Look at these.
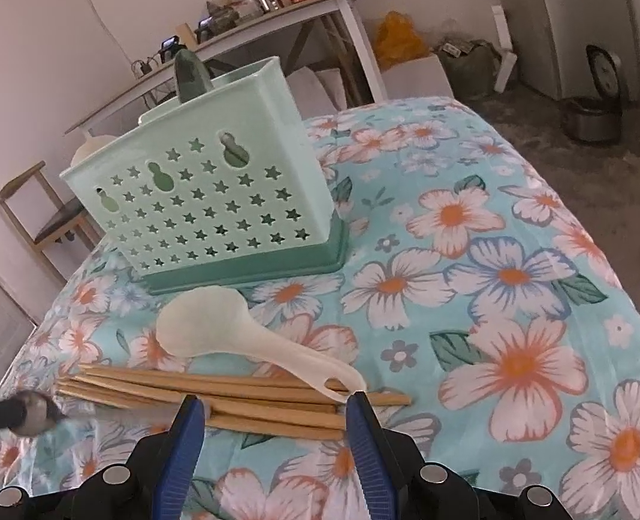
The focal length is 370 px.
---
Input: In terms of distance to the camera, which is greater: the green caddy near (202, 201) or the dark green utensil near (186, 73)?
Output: The green caddy, it's more distant.
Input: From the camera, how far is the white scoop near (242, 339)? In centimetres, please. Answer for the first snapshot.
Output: Its depth is about 21.5 cm.
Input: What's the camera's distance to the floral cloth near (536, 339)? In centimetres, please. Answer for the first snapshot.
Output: Approximately 15.1 cm.
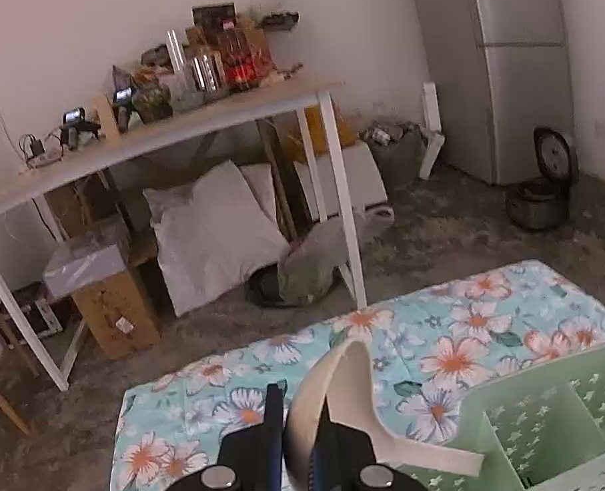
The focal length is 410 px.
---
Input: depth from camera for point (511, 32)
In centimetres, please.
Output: 156.6 cm.
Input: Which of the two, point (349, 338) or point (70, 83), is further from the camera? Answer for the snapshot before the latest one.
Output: Point (70, 83) lies farther out.
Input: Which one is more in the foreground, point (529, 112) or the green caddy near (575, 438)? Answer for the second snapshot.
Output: The green caddy near (575, 438) is nearer.
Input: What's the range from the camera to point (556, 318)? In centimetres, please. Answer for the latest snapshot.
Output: Depth: 37.1 cm.
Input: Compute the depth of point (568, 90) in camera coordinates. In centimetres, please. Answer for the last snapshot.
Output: It's about 172.7 cm away.
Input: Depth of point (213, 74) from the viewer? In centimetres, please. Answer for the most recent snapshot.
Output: That's 128.1 cm.
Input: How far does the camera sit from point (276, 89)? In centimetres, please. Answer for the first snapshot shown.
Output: Point (276, 89) sits about 19.3 cm away.
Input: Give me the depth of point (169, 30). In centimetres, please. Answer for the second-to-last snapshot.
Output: The camera is 197.5 cm from point (169, 30).
